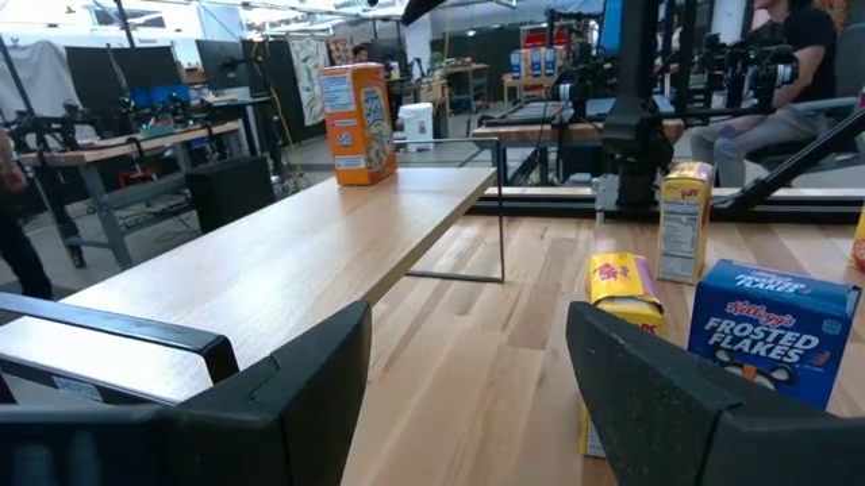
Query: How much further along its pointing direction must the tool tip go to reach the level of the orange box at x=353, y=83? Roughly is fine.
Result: About 37 centimeters.
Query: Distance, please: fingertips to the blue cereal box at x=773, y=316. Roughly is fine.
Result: About 23 centimeters.
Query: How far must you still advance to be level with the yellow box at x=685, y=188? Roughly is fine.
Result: About 37 centimeters.
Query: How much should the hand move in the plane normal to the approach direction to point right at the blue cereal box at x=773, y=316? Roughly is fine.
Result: Right by 18 centimeters and down by 7 centimeters.
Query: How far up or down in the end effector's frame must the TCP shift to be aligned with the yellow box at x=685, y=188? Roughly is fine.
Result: Down by 4 centimeters.
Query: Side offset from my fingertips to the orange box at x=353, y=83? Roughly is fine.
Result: Left by 9 centimeters.
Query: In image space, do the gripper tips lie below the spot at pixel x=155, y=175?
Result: Yep.
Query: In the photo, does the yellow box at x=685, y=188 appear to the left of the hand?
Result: Nope.
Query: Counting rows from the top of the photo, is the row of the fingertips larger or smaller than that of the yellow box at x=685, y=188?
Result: Larger.
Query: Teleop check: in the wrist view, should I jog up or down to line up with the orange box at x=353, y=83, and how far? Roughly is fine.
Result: Up by 6 centimeters.
